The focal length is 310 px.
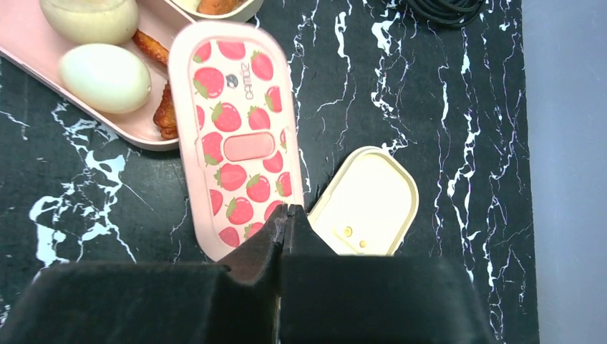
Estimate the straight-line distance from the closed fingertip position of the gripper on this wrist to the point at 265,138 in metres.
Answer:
0.06

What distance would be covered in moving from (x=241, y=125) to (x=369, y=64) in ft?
0.70

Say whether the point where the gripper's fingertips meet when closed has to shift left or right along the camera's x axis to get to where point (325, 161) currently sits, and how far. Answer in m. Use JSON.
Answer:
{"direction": "right", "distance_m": 0.029}

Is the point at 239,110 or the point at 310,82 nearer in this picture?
the point at 239,110

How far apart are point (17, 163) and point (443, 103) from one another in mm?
413

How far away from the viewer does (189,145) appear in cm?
17.0

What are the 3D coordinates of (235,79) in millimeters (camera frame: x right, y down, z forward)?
(-39, -55, 179)

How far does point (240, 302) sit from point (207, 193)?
0.14m

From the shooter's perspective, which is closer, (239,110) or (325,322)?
(325,322)

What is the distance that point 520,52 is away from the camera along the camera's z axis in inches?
17.05

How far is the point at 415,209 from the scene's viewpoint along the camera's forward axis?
328 mm

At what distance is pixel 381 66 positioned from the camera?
0.35m

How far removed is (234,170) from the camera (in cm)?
18.2

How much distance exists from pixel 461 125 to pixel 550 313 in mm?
279

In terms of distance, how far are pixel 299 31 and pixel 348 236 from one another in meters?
0.21

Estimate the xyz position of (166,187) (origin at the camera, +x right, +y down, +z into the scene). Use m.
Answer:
(-0.114, 0.010, 0.257)

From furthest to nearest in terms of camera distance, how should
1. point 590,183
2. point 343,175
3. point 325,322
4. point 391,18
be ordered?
point 590,183 > point 391,18 > point 343,175 > point 325,322

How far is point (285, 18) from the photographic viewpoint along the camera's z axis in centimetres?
31.1

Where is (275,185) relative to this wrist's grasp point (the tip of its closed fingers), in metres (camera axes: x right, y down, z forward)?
(-0.010, -0.011, 0.045)

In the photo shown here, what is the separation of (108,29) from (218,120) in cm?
11.5

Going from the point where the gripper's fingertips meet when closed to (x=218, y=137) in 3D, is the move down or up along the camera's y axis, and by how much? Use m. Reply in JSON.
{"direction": "up", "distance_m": 0.039}

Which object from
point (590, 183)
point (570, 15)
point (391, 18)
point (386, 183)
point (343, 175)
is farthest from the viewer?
point (570, 15)

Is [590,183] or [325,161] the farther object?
[590,183]

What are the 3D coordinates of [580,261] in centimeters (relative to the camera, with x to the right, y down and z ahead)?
(34.7, 10.8, 38.5)

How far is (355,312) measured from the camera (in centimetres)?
3.0

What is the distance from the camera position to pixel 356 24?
340 millimetres

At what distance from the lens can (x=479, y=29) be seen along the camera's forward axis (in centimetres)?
40.8
